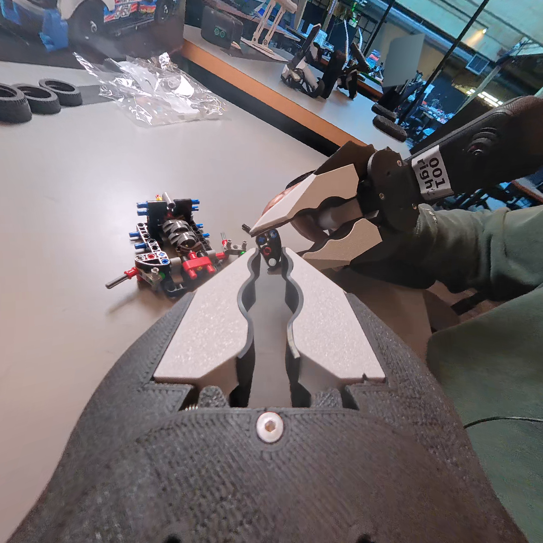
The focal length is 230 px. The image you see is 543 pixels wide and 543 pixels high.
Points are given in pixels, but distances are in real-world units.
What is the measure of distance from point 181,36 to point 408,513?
734 millimetres

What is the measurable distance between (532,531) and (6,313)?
0.348 m

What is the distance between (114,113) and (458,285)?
57.6 centimetres

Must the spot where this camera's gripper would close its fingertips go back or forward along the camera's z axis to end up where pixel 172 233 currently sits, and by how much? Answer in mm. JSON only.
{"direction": "forward", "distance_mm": 50}

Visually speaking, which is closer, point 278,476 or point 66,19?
point 278,476

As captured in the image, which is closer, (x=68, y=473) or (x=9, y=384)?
(x=68, y=473)

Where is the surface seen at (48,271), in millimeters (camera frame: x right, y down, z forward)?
(-167, 0, 171)

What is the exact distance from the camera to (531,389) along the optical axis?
175 mm

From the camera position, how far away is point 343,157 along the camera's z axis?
0.585ft

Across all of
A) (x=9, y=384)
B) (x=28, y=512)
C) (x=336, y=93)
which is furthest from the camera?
(x=336, y=93)

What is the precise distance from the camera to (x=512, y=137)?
132 millimetres

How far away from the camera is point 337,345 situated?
0.074 m

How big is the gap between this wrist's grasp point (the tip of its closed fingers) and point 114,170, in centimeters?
23.8

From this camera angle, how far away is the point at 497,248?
0.940 ft

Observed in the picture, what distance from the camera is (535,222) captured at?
262 millimetres

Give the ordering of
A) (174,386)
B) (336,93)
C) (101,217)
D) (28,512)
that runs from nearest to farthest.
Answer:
(174,386), (28,512), (101,217), (336,93)

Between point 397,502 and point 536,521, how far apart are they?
19.7 centimetres

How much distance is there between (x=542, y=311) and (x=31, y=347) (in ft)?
1.284

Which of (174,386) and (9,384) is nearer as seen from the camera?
(174,386)

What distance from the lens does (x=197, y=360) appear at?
0.068 metres

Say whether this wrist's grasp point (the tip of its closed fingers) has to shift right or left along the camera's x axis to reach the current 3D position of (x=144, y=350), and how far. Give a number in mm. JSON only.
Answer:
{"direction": "left", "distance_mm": 40}

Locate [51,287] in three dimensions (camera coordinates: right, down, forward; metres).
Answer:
(-0.159, 0.012, 0.165)

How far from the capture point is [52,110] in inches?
11.21

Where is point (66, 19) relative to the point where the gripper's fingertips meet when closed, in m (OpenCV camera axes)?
(-0.306, -0.361, 0.187)

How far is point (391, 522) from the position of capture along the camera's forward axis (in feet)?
0.126

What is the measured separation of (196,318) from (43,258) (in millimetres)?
177

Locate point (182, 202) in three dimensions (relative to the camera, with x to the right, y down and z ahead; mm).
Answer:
(-84, -65, 215)
